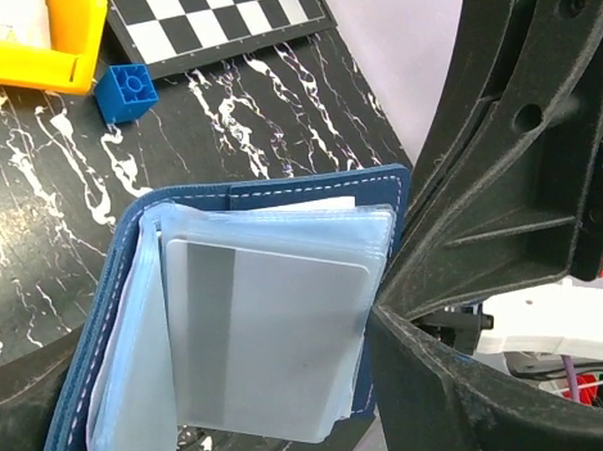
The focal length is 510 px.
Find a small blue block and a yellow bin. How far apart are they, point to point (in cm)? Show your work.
Small blue block: at (126, 91), depth ≈ 39.7 cm
Yellow bin: at (77, 4), depth ≈ 36.5 cm
Difference in the image plane ≈ 6.1 cm
Depth difference = 39.7 − 36.5 = 3.2 cm
Distance = √(difference in the image plane² + depth difference²) = √(6.1² + 3.2²) = 6.9 cm
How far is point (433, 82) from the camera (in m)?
0.644
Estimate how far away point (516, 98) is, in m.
0.155
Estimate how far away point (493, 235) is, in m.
0.170
